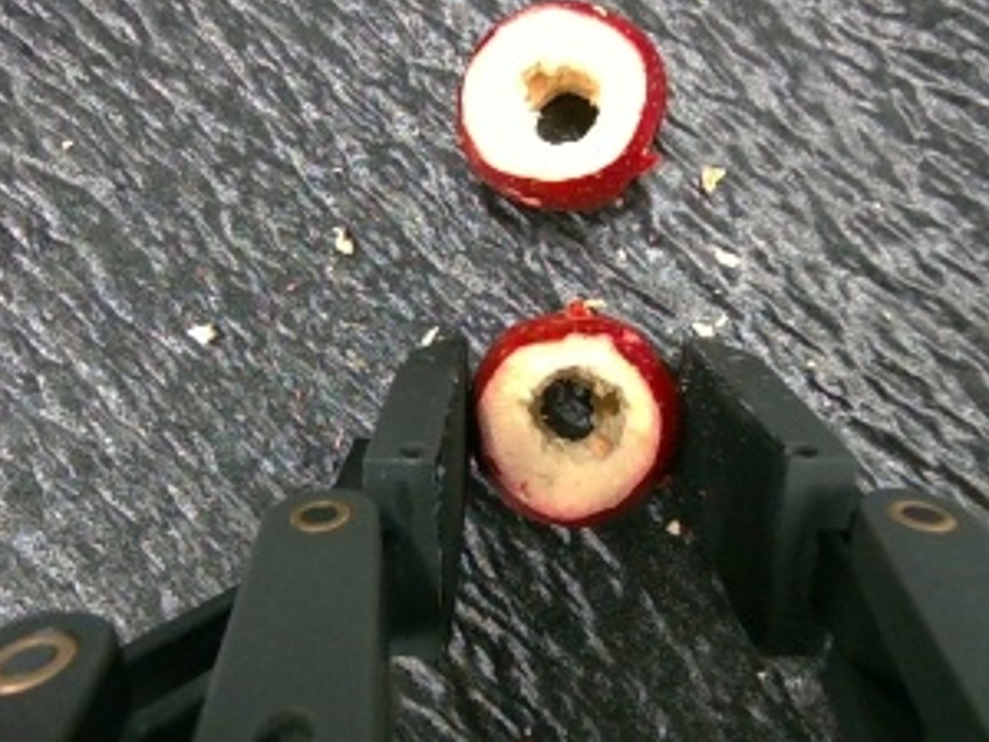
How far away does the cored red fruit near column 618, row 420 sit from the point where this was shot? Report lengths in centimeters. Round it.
8 cm.
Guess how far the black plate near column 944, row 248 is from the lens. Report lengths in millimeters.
105 mm.
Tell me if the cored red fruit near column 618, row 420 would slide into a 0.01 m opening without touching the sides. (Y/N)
N.
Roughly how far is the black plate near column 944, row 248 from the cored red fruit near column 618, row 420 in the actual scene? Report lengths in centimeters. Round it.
6 cm.
